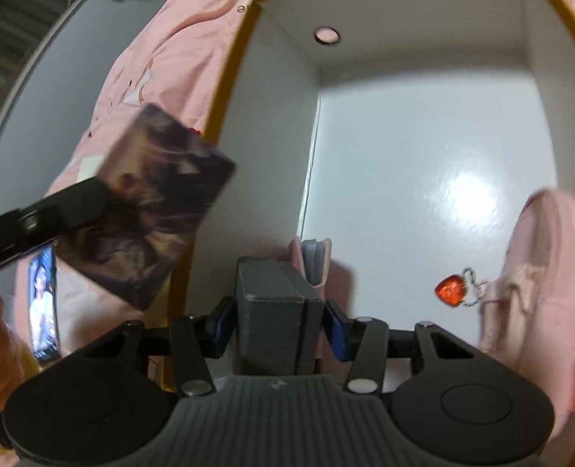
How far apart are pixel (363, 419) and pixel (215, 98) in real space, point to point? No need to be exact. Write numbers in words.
seven inches
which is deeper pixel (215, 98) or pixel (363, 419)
pixel (215, 98)
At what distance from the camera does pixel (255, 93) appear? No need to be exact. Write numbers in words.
seven inches
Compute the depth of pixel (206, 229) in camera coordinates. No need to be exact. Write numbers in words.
seven inches
